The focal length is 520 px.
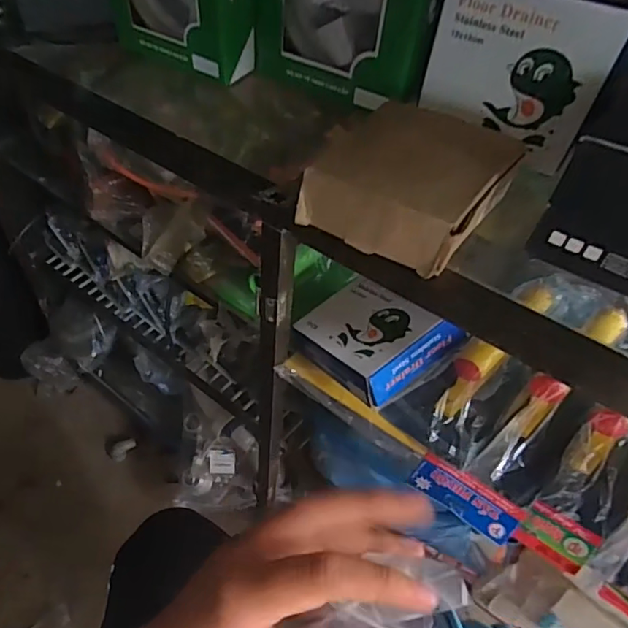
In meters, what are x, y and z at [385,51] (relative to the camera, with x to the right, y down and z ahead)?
(0.057, -0.234, 0.544)

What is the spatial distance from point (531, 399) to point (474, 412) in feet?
0.186

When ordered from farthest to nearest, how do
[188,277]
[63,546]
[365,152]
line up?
[63,546] > [188,277] > [365,152]

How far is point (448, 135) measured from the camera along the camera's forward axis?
46.9 cm

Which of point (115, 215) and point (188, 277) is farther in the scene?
point (115, 215)

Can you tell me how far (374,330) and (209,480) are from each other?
572 mm

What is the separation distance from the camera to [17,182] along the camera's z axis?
3.286 feet

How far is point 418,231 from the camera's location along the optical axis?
422mm

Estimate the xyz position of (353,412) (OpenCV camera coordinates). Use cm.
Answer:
(4.3, 12.1, 61.9)

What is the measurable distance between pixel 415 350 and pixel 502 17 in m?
0.285

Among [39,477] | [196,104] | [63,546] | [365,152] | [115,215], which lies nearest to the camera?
[365,152]

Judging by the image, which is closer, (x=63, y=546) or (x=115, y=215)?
(x=115, y=215)

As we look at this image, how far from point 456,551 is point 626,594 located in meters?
0.250

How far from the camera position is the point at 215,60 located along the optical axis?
0.604 metres

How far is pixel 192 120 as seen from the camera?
69.4 centimetres

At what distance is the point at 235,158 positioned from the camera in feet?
2.371

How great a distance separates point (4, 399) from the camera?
4.394 feet

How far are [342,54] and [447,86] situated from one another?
0.115 m

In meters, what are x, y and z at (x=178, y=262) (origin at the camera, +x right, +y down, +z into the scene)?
(-0.202, -0.071, 0.752)

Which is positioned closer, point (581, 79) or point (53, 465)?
point (581, 79)

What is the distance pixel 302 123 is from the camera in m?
0.801

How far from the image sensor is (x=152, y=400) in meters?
1.263

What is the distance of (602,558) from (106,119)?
0.687 metres
